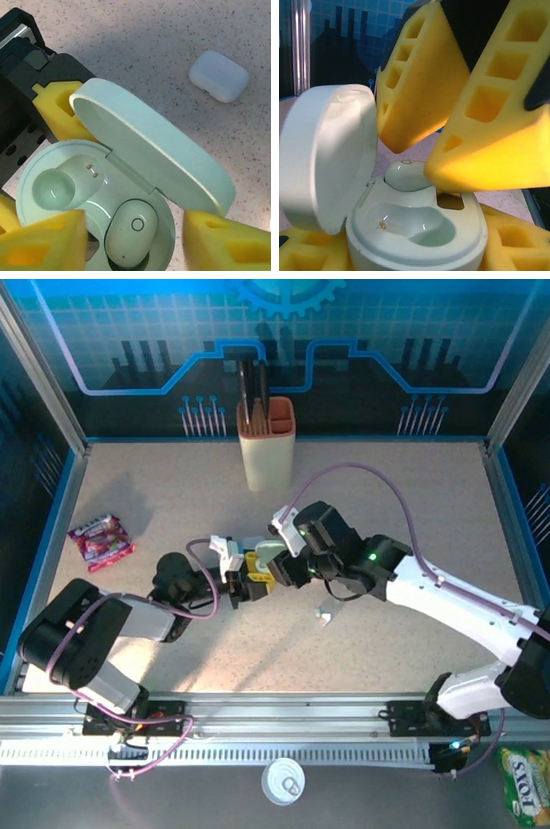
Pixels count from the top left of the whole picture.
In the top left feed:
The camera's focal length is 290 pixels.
> Is the mint-green charging case at (96, 210) on the gripper's line, within 30 mm?
A. No
B. Yes
B
> how far do I still have to push forward to be even with the white pebble-like case at (218, 76)
A. 55 mm
B. 228 mm
C. 112 mm
B
> Which way should I jog the tool to line it up with the white pebble-like case at (218, 76), left or right?
A. left
B. right
B
> How much farther forward along the gripper's pointing direction is the mint-green charging case at (96, 210) than the fingertips?
7 mm
